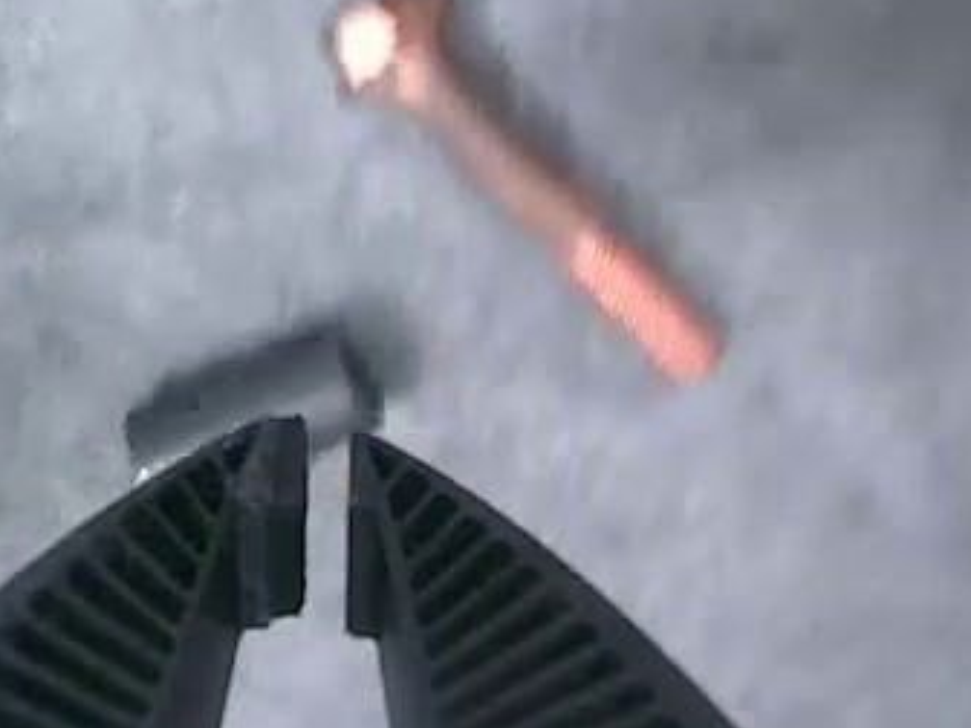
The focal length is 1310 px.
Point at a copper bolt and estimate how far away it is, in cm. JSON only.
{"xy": [388, 39], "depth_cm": 17.6}
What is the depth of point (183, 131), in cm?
18.7
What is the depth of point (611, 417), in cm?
19.8
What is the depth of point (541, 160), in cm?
18.8
